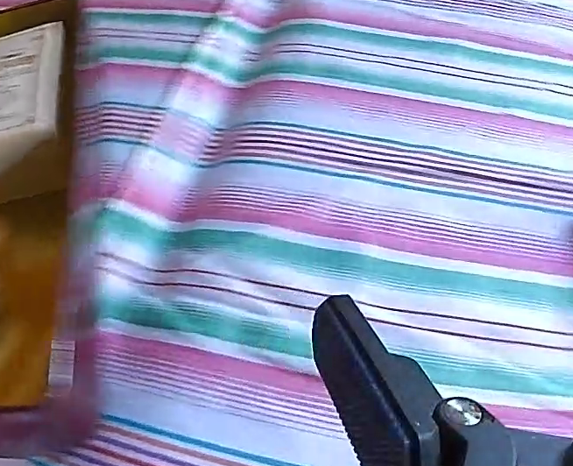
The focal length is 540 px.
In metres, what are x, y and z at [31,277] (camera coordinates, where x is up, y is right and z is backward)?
(-0.025, -0.125, -0.248)

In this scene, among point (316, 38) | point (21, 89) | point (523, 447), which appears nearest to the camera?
point (523, 447)

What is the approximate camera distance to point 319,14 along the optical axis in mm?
371

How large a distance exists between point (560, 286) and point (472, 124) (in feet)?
0.369

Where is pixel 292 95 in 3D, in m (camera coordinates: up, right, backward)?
(0.082, 0.005, -0.322)

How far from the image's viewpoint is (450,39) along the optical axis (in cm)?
35.7

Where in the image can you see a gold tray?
[55, 206]

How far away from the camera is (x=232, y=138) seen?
305mm

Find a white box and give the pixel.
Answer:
(10, 89)

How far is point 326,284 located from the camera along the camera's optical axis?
247 millimetres

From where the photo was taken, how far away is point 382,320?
0.778 feet

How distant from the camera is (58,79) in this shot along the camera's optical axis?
0.869 feet

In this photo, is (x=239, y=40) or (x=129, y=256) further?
(x=239, y=40)

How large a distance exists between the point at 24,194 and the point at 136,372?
0.125 meters

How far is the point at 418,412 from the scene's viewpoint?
0.277ft

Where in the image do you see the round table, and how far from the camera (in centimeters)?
[413, 103], 31.9 centimeters

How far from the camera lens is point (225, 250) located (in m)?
0.257

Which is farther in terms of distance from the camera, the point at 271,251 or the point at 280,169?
the point at 280,169

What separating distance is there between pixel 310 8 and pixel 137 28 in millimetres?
132

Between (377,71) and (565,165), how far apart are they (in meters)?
0.135
